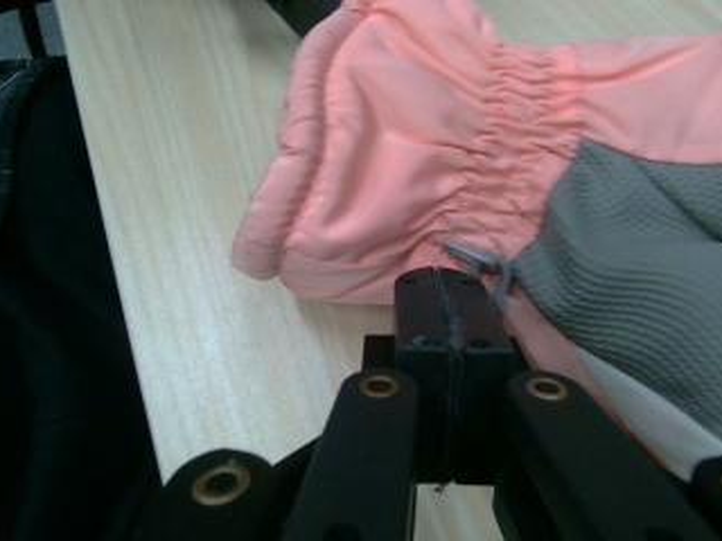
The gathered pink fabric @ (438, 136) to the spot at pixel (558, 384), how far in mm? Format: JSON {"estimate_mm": 70}
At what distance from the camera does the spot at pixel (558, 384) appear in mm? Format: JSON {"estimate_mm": 70}
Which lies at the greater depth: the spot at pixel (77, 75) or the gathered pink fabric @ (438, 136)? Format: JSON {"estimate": "spot at pixel (77, 75)"}
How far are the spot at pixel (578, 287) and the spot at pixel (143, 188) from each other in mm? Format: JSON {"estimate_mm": 144}
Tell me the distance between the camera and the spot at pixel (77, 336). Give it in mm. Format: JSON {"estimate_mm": 251}
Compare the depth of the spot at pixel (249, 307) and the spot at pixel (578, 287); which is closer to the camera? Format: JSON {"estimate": "spot at pixel (578, 287)"}
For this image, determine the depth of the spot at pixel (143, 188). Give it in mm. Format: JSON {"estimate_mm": 170}
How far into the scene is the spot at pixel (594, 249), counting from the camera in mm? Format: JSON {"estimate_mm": 108}
